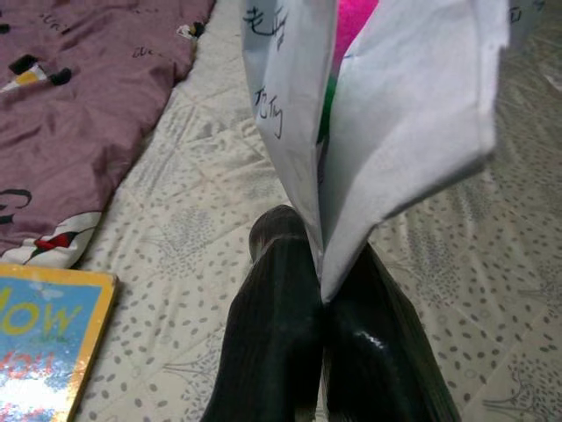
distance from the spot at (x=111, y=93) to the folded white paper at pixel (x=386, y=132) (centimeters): 64.4
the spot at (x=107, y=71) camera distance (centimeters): 65.5
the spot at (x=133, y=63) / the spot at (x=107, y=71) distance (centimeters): 4.7
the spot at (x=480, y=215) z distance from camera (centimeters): 49.0
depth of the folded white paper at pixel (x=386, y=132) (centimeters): 6.6
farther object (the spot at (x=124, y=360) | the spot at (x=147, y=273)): spot at (x=147, y=273)
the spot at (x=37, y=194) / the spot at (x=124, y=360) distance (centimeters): 24.6
